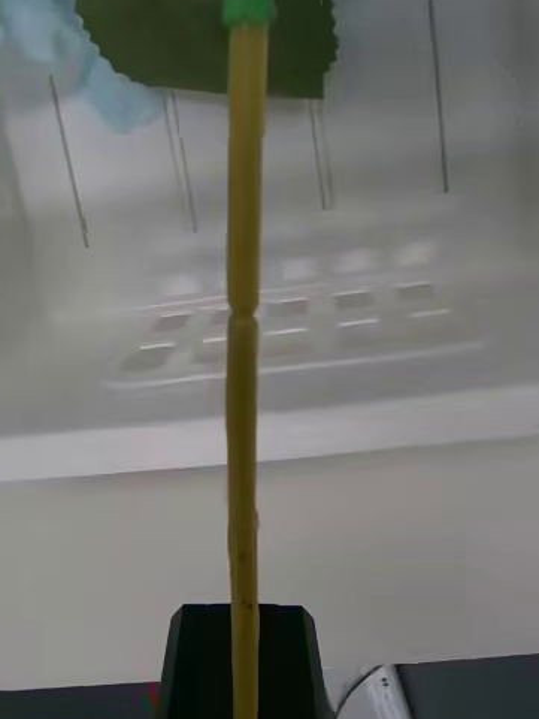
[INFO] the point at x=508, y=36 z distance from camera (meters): 0.23
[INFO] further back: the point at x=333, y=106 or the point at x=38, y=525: point at x=38, y=525
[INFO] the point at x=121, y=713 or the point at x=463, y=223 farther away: point at x=121, y=713
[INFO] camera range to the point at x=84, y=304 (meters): 0.27
